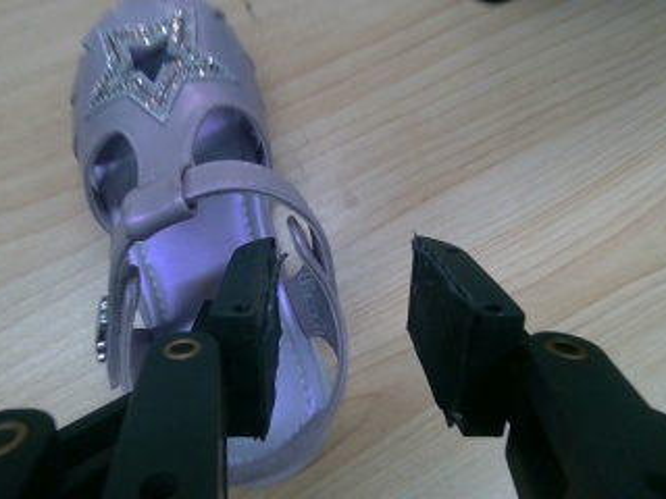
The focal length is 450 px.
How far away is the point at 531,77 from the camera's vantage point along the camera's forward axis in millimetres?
206

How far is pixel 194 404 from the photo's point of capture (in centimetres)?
5.9

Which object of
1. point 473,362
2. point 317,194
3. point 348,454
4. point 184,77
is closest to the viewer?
point 473,362

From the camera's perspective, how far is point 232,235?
0.166 metres

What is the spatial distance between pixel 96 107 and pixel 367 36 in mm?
123

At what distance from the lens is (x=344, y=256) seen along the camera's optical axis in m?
0.177

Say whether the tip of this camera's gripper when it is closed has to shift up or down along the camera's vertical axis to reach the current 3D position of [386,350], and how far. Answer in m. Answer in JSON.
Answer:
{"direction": "down", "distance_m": 0.031}

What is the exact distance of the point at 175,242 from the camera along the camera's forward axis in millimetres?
163

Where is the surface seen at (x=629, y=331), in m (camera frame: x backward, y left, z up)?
(-0.182, -0.113, -0.032)

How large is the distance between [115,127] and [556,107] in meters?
0.180

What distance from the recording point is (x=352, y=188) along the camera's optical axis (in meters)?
0.184

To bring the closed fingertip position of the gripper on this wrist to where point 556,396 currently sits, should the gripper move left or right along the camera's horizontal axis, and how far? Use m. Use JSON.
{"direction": "right", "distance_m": 0.029}

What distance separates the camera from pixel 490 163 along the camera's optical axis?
193mm

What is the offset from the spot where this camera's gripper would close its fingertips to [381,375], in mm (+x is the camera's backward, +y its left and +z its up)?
(-54, -16, -40)

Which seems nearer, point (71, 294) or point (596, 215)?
point (71, 294)

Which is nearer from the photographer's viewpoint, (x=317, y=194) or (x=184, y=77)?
(x=184, y=77)

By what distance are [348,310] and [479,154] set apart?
8.7 cm

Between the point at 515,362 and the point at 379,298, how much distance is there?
0.098 m

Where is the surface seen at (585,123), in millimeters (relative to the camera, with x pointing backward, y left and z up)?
(-204, -109, 55)

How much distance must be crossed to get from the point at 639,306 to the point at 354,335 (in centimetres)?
11.3

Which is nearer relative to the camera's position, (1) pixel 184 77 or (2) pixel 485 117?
(1) pixel 184 77

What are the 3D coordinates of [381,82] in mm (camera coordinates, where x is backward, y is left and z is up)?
(-197, -21, 73)

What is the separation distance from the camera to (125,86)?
13.3 cm

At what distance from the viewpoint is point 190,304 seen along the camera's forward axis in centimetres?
15.7

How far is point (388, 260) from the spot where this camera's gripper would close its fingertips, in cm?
6.8

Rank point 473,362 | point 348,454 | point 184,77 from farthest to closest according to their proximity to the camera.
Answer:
point 348,454 > point 184,77 > point 473,362

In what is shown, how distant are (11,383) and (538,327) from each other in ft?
0.640
